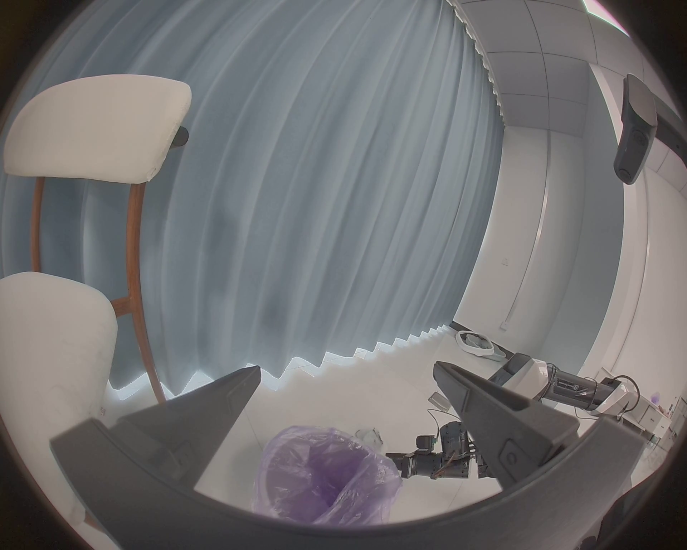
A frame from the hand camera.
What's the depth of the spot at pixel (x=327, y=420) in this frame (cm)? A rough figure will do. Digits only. 55
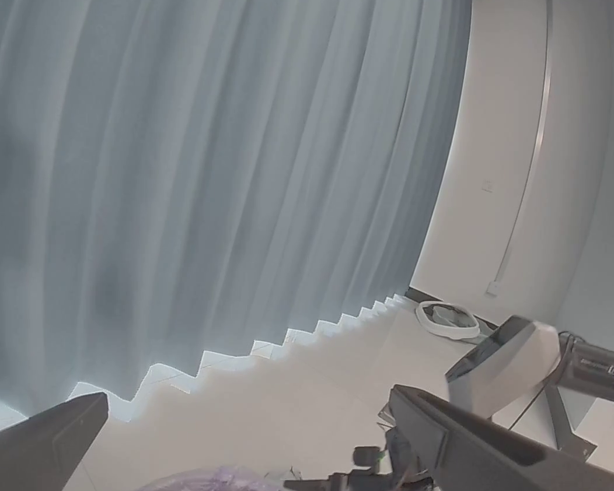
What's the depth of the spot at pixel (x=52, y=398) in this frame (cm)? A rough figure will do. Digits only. 42
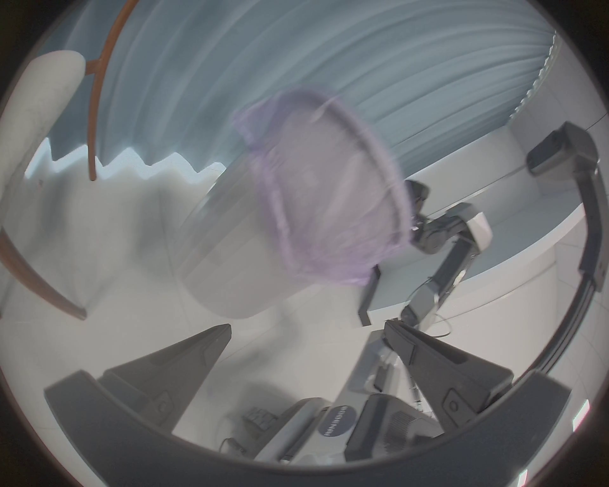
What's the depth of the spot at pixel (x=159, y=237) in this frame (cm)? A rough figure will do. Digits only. 42
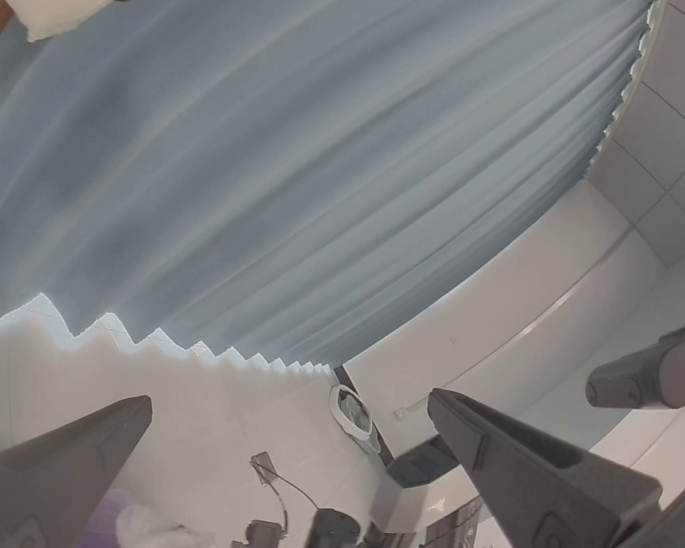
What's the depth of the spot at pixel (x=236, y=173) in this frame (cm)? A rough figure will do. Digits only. 48
